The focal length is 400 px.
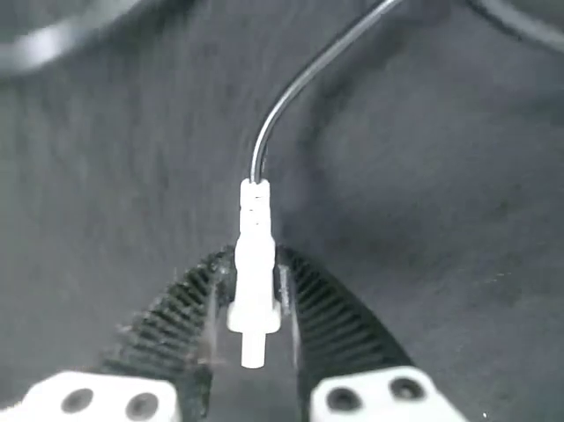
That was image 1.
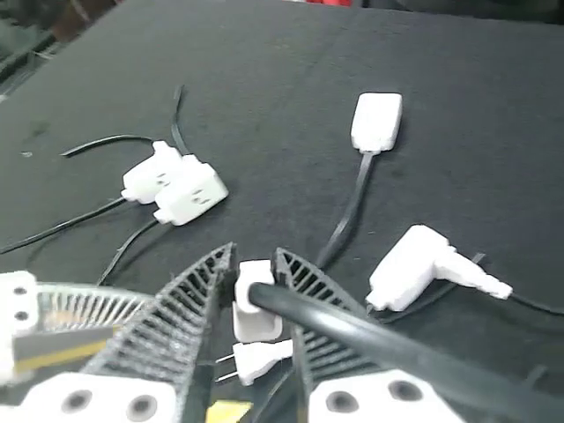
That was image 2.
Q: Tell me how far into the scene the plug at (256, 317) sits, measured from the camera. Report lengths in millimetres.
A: 113
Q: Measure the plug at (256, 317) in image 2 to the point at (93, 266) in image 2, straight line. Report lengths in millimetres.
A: 271
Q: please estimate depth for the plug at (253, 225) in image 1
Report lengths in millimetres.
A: 120
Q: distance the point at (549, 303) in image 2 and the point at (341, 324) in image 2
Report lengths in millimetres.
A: 196
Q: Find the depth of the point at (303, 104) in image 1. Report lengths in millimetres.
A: 120
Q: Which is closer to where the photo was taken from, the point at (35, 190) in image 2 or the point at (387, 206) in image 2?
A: point at (387, 206) in image 2
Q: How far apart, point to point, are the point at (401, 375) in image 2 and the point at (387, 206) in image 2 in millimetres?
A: 222
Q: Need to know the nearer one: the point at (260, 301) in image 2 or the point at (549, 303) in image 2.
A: point at (260, 301) in image 2
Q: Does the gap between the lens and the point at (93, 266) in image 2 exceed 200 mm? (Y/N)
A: Y.
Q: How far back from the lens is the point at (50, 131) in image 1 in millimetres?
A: 127
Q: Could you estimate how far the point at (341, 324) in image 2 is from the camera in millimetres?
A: 88
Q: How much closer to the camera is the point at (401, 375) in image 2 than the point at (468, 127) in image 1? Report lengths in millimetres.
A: 43
